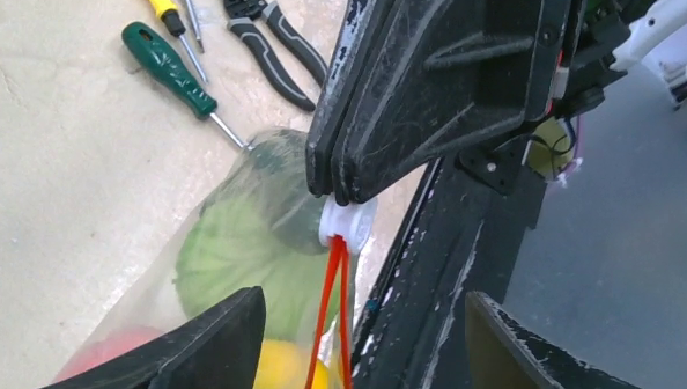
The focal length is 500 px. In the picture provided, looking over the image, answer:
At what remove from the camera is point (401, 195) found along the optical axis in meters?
0.469

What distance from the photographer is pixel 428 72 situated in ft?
0.391

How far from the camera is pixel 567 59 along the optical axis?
0.157m

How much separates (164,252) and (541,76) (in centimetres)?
30.4

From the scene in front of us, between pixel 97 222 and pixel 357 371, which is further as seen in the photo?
pixel 357 371

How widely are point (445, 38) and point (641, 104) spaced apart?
66.8cm

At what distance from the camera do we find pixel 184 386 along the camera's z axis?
0.092 metres

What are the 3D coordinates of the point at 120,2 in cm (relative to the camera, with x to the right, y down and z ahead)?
(-18.0, -15.5, 42.7)

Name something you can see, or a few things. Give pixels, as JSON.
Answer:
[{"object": "orange-red zipper", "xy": [345, 322]}, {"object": "pink fruit", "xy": [111, 349]}]

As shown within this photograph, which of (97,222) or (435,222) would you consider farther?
(435,222)

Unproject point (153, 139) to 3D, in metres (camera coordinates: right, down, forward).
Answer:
(-0.145, -0.042, 0.399)

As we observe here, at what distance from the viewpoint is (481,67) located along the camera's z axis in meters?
0.151

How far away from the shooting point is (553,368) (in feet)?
0.273

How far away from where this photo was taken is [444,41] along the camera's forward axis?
4.89 inches

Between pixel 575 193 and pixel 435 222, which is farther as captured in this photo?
pixel 575 193

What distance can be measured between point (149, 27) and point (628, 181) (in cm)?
55.4

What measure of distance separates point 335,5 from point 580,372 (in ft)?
1.603

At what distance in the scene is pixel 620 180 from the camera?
592 mm
